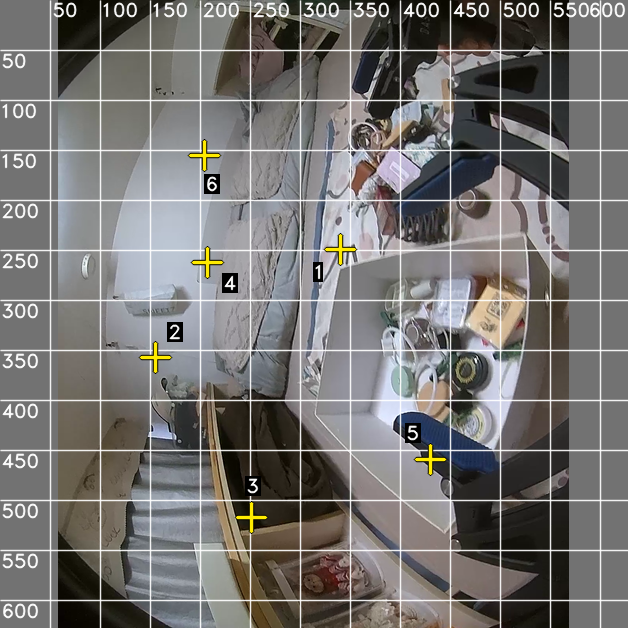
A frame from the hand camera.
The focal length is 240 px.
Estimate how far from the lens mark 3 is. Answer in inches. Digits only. 17
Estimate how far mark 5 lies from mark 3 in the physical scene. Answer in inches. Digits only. 25
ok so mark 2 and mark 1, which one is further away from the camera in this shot mark 2
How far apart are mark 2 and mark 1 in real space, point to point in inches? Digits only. 46
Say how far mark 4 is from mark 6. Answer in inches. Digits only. 28
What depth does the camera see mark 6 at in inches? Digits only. 43
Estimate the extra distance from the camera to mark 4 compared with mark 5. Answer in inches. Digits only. 44
